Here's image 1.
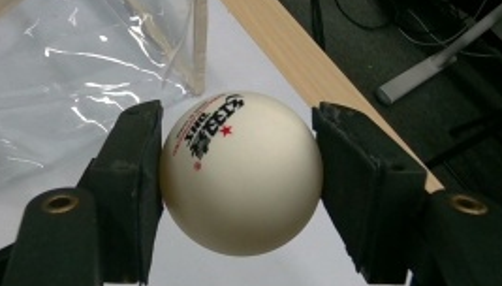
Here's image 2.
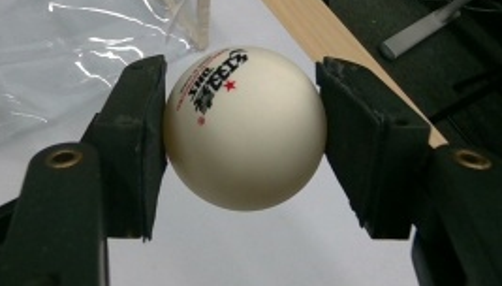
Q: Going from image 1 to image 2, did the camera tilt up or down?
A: Down
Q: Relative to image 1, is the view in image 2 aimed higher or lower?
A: Lower
